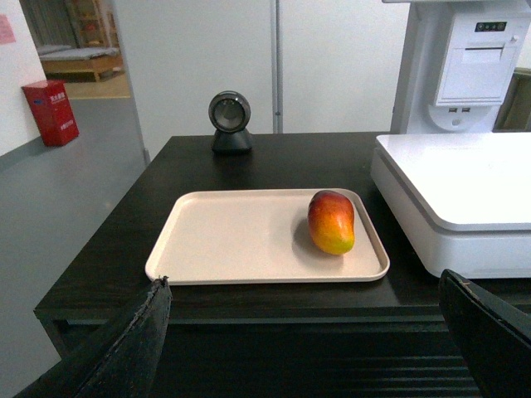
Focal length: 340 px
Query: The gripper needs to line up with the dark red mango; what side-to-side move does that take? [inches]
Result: Probably 2.7 inches to the right.
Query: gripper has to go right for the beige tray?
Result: no
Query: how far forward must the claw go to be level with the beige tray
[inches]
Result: The beige tray is 12.5 inches ahead.
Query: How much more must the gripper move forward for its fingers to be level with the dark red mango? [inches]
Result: The dark red mango: 10.8 inches.
